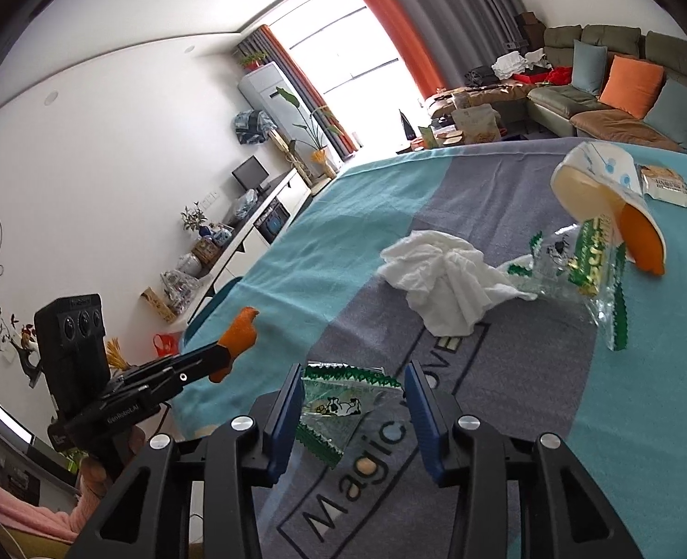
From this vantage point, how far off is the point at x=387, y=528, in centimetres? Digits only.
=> 8.7
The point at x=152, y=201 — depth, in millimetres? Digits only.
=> 1716
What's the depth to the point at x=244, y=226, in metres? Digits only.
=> 2.044
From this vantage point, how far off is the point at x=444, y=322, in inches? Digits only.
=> 5.8
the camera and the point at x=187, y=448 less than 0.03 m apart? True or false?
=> false
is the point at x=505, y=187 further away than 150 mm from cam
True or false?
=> true
